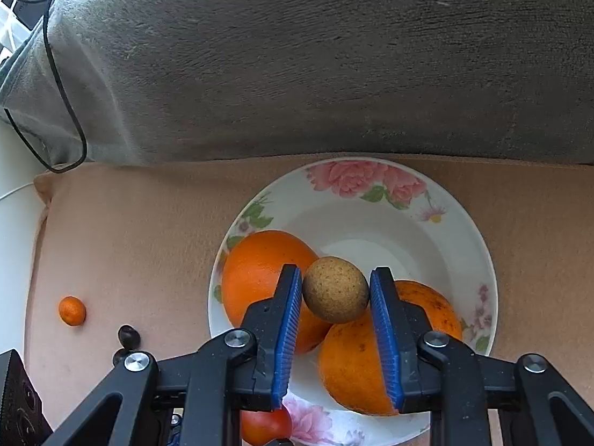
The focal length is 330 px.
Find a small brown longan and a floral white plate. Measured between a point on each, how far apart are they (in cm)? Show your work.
Small brown longan: pixel (334, 283), depth ≈ 11.7 cm
Floral white plate: pixel (372, 213), depth ≈ 20.4 cm
Difference across the image ≈ 3.2 cm
Depth difference = 20.4 - 11.7 = 8.7 cm
Straight-line distance = sqrt(difference across the image^2 + depth difference^2) = sqrt(3.2^2 + 8.7^2) = 9.3 cm
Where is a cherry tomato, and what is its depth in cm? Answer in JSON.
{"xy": [259, 426], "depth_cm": 13.0}
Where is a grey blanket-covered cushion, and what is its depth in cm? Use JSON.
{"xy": [570, 9], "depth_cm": 7.1}
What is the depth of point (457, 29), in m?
0.097
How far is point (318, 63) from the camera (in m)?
0.130
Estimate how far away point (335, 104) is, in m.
0.158
